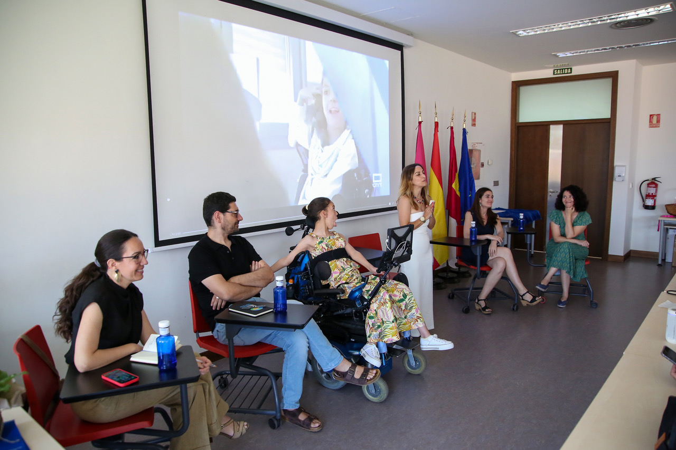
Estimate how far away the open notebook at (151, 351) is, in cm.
193.1
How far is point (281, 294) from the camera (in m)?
2.506
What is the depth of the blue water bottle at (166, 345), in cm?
183.1
